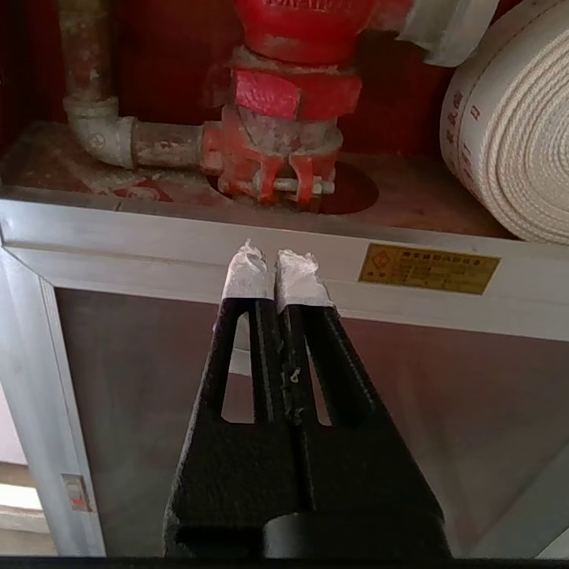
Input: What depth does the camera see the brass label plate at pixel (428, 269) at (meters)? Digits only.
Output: 0.37
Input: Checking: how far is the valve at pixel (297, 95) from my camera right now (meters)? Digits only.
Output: 0.34
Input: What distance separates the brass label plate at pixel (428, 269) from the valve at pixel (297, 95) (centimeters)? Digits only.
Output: 15
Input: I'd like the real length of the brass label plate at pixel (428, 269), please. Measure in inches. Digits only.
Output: 4
